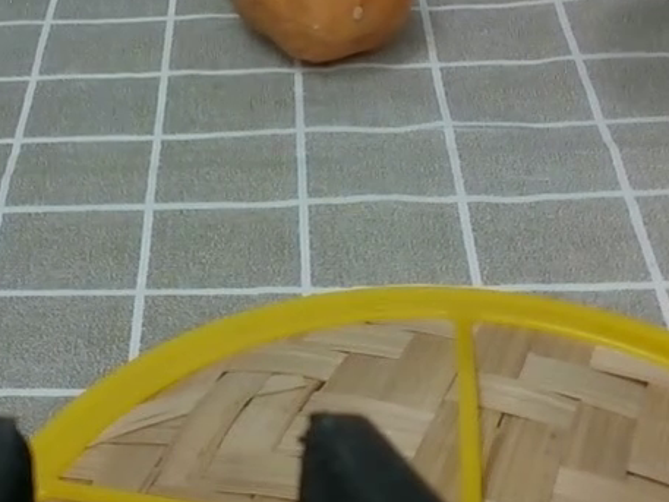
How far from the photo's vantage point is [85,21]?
0.499 meters

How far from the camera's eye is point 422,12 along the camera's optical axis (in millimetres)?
498

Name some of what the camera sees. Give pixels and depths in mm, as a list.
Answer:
- lid [656, 473]: 299 mm

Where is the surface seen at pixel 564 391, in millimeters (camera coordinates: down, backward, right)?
(32, -321, 52)

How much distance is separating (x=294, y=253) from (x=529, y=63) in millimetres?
130

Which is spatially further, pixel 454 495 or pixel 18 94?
pixel 18 94

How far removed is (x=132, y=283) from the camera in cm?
38.0

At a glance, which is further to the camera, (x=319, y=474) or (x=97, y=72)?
(x=97, y=72)

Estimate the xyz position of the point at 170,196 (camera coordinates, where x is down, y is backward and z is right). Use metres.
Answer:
(-0.017, -0.411, -0.051)

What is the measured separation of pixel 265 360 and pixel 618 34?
0.219m

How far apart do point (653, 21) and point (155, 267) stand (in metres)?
0.216

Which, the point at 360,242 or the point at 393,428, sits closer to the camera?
the point at 393,428

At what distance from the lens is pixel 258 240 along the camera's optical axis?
39.4 centimetres

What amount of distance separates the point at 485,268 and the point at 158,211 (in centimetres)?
9.9

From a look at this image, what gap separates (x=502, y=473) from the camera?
0.296 m

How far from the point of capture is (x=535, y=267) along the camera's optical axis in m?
0.387

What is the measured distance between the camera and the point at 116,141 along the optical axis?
1.429ft

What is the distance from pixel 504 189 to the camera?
0.415 metres
